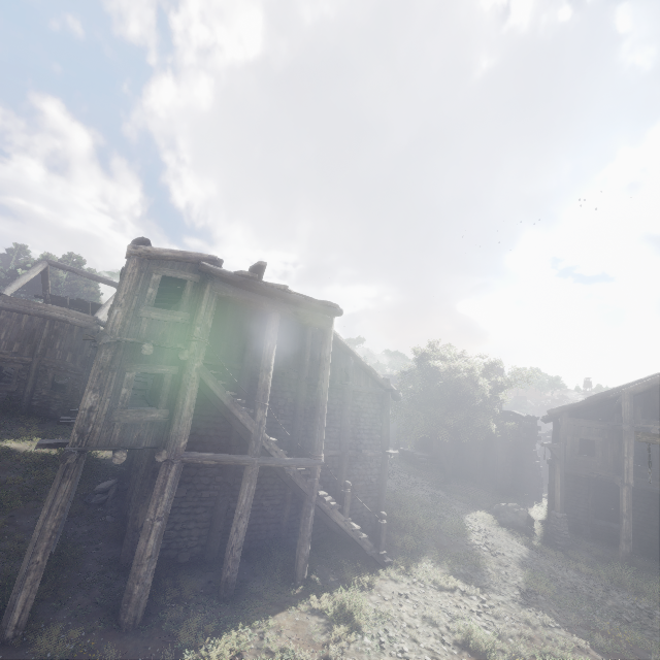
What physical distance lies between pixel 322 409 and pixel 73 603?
820cm

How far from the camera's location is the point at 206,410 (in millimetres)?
11789

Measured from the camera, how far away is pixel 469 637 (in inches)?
356

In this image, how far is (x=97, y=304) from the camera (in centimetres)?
2580

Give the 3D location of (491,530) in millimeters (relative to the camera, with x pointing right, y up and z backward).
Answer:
(8406, -10447, -17188)

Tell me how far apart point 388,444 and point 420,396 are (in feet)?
45.1

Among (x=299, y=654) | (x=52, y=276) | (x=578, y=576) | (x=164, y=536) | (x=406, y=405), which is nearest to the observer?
(x=299, y=654)

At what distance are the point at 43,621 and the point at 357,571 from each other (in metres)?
8.96

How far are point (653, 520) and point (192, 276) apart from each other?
1058 inches

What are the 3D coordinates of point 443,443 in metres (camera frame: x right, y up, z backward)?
(11.24, -11.24, -32.56)

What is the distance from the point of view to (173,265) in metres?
9.84

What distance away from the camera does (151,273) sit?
9.50 metres

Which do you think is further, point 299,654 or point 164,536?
point 164,536

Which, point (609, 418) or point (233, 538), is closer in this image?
point (233, 538)

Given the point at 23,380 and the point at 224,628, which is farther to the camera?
the point at 23,380

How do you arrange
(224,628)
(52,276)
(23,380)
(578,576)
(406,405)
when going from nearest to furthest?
1. (224,628)
2. (578,576)
3. (23,380)
4. (406,405)
5. (52,276)

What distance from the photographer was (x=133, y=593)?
813cm

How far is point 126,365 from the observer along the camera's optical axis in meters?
8.80

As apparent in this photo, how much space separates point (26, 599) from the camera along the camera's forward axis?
285 inches

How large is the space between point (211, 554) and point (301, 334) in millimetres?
8460

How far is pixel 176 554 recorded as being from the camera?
1073 cm

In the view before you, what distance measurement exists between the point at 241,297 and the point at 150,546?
23.4ft

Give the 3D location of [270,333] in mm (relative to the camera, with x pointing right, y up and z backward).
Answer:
(-1984, -121, -11039)
